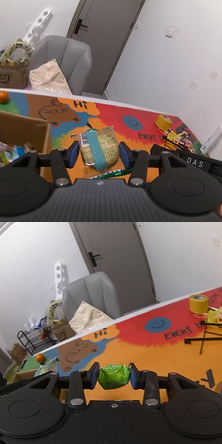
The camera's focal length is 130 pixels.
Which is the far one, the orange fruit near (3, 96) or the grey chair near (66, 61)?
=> the grey chair
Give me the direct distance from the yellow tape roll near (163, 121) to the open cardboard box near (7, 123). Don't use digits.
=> twenty-three inches
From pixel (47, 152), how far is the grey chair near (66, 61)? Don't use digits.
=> thirty-five inches
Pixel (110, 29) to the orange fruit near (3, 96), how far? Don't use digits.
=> seventy inches
